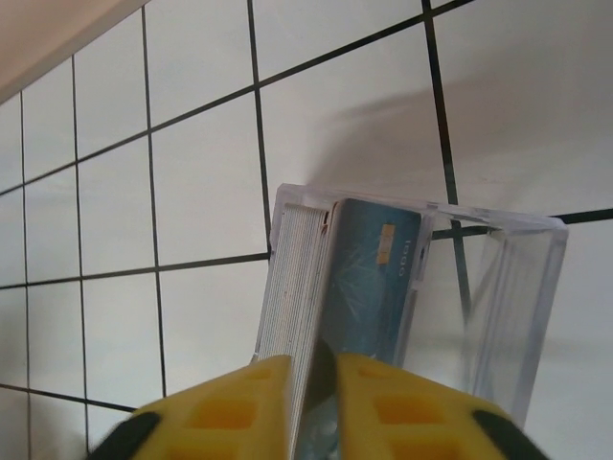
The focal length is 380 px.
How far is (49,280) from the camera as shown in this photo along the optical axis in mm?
343

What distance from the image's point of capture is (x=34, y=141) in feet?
1.197

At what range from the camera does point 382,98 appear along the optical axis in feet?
0.593

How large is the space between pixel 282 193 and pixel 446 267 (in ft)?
0.305

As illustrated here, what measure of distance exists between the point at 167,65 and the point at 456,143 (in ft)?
0.682

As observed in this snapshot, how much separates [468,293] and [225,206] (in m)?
0.145

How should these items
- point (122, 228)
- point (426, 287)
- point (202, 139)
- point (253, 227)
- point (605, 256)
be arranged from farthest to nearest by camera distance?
point (122, 228) → point (202, 139) → point (253, 227) → point (426, 287) → point (605, 256)

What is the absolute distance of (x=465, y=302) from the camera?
0.159 metres

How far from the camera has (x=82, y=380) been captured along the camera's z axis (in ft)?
1.015

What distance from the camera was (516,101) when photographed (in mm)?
151

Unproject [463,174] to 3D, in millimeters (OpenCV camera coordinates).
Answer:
(67, -25, 161)

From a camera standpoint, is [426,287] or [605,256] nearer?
[605,256]

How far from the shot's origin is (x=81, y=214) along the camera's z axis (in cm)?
31.7

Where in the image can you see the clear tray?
(536, 288)

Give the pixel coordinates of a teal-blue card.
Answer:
(375, 273)

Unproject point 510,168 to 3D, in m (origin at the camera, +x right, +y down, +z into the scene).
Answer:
(0.082, -0.027, 0.152)

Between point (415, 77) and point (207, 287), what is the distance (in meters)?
0.167

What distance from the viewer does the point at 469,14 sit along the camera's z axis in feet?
0.529

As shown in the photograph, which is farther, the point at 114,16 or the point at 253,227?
the point at 114,16
